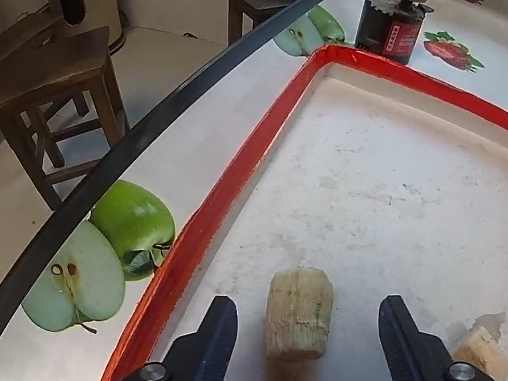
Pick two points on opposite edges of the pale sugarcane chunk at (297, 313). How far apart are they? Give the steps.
Actual span ≈ 2.7 cm
Opposite edges: (265, 312), (331, 316)
Apparent span = sqrt((331 - 265)^2 + (316 - 312)^2) = 66 px
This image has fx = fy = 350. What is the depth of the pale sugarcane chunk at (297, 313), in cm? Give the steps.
Depth = focal length * actual span / apparent span = 350 * 2.7 / 66 = 14.3 cm
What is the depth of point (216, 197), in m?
0.163
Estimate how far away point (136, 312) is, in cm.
12.4
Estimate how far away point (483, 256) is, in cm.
19.5
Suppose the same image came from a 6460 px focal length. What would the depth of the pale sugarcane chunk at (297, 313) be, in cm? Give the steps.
Depth = focal length * actual span / apparent span = 6460 * 2.7 / 66 = 264.3 cm
